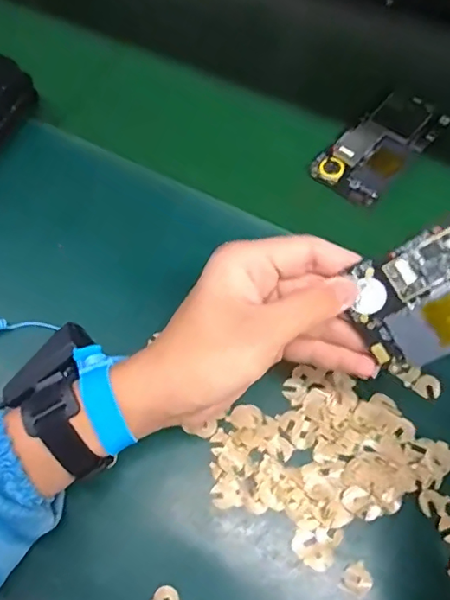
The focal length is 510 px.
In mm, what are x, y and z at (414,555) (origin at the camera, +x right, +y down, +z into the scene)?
(123, 168, 337)

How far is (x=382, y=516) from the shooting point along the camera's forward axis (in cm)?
34.6

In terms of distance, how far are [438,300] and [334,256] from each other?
0.059 m

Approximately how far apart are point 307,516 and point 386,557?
0.055 meters

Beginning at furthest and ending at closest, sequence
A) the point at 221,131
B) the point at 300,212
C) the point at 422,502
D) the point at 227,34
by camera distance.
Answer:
the point at 227,34
the point at 300,212
the point at 221,131
the point at 422,502

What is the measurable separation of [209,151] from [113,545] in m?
0.456

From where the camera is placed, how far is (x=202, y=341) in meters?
0.282

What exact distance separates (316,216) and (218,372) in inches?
17.53

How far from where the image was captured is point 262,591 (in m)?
0.323

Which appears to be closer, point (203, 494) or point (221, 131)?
point (203, 494)

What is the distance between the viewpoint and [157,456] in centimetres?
35.3

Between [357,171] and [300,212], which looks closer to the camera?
[357,171]

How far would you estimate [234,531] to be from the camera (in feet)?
1.106

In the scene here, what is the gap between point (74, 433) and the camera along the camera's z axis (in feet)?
0.942

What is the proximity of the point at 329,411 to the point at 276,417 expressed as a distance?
37 mm

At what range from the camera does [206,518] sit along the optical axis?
1.111ft

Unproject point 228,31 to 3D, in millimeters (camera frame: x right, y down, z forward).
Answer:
(-3, -386, 820)

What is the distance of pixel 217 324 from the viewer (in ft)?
0.931

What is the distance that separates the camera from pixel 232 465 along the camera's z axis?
0.355 meters

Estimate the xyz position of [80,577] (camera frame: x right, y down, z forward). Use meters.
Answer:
(-0.096, 0.186, 0.314)

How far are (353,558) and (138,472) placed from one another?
15.4 centimetres

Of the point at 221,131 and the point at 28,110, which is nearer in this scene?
the point at 28,110

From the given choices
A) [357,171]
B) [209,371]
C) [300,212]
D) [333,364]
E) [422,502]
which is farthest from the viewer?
[300,212]
